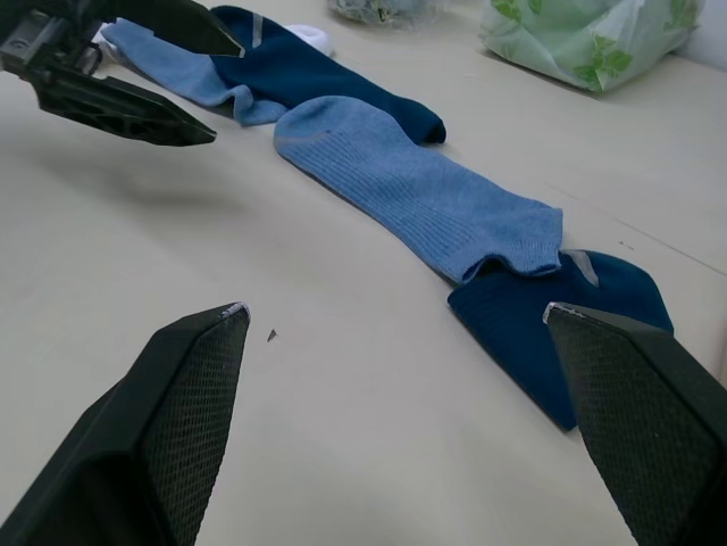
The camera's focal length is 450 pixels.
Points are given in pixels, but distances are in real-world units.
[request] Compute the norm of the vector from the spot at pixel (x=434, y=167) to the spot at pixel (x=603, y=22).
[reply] 10.8 inches
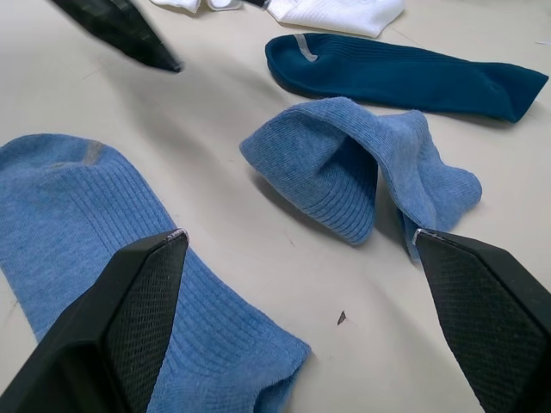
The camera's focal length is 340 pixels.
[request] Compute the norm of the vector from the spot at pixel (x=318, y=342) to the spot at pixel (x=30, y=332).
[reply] 5.1 inches
